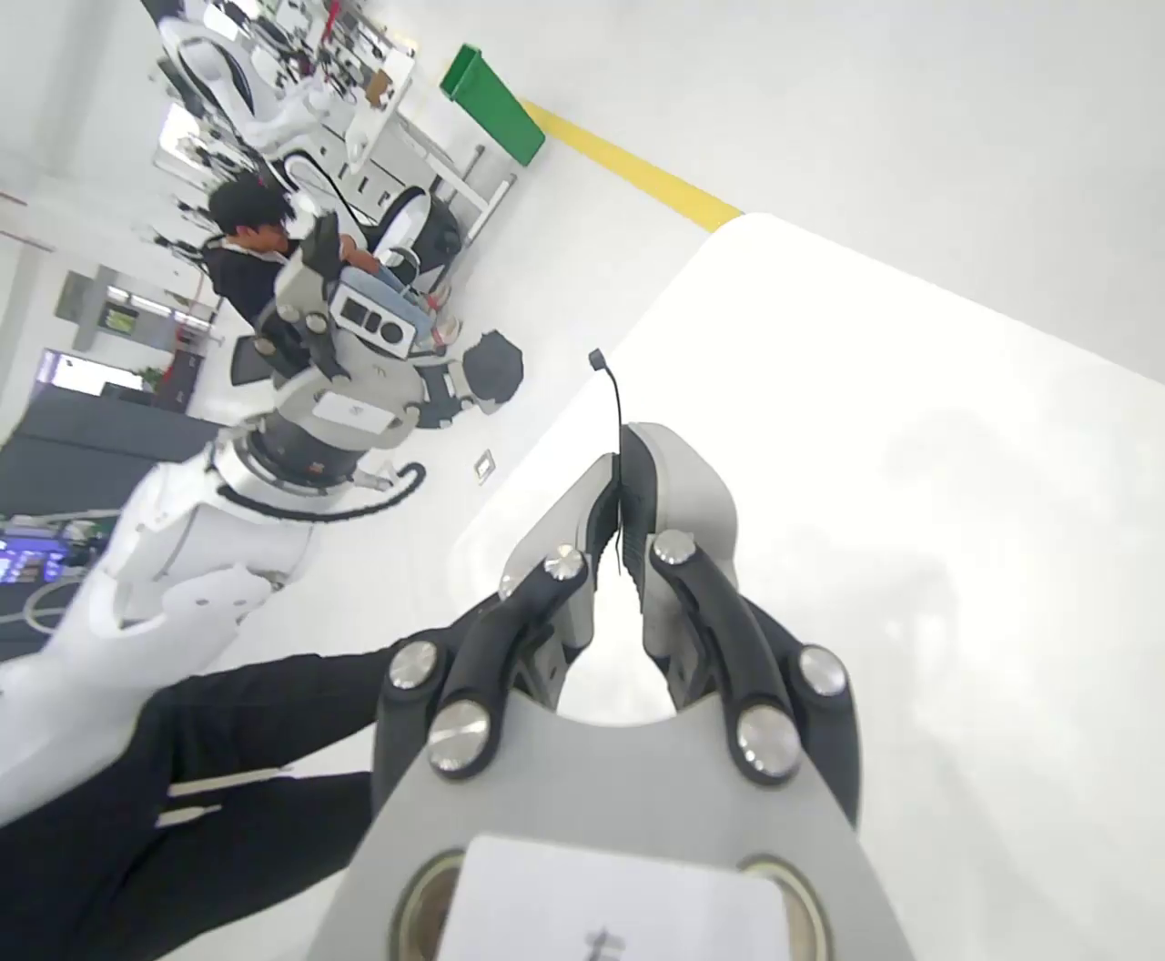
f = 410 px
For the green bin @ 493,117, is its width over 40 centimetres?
no
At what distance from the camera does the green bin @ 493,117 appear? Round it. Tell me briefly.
In camera coordinates, the green bin @ 493,117 has a depth of 81 inches.
